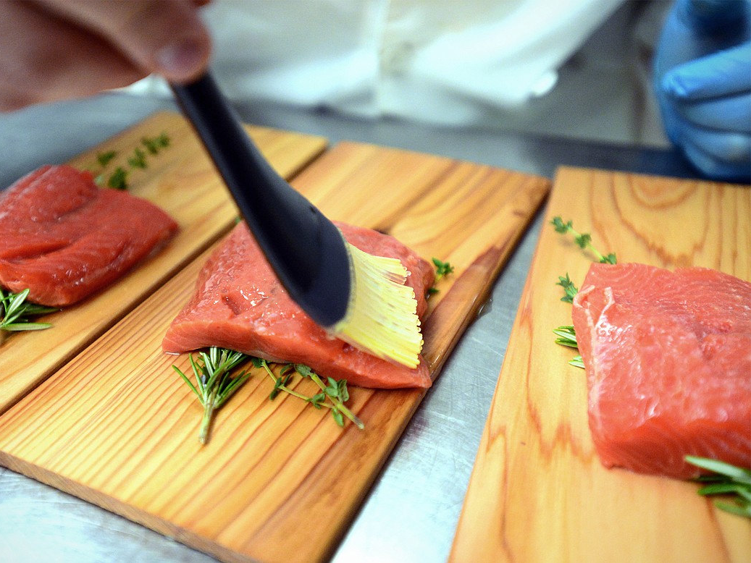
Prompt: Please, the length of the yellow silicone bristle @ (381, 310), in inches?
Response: 1.9 inches

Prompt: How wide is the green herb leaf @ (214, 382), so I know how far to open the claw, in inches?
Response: 1.1 inches

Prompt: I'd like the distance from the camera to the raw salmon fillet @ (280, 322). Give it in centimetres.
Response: 36.8 centimetres

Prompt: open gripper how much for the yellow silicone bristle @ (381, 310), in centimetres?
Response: 3.3 centimetres

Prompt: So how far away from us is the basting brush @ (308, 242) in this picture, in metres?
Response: 0.343 metres

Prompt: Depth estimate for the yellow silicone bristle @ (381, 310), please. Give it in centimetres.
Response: 36.5 centimetres

